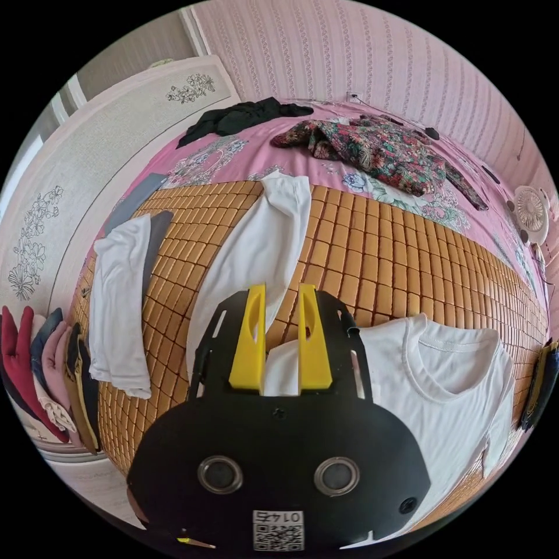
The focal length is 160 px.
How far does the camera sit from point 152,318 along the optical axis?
0.659 ft

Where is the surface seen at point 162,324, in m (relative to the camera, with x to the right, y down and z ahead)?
(-0.170, 0.056, 0.195)

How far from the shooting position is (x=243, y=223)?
0.23 meters

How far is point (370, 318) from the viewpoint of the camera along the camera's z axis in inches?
6.48

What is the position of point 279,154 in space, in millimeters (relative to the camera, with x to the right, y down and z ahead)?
(-3, -301, 307)

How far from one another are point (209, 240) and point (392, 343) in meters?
0.28

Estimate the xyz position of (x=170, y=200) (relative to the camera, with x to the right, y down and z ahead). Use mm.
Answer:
(-262, -202, 309)

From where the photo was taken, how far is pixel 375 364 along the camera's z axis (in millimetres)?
136

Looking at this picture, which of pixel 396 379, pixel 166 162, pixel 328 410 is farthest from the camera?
pixel 166 162

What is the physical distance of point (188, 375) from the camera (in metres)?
0.16

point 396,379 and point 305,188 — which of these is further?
point 305,188

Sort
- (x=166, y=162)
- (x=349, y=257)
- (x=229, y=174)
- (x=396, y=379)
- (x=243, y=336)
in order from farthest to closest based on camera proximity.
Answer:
1. (x=166, y=162)
2. (x=229, y=174)
3. (x=349, y=257)
4. (x=396, y=379)
5. (x=243, y=336)

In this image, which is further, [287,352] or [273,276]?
[273,276]

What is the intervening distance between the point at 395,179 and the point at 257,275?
30.8 centimetres

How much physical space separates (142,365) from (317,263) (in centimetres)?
27.2

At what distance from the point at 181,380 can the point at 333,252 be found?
0.26 meters

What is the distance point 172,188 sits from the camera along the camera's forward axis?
1.087 feet

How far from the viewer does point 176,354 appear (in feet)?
0.58

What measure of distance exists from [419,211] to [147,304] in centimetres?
49.4

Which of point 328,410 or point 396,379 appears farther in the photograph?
point 396,379

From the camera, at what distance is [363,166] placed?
24.5cm

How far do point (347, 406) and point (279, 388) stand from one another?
11.4cm

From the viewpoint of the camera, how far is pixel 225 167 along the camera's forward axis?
0.32m
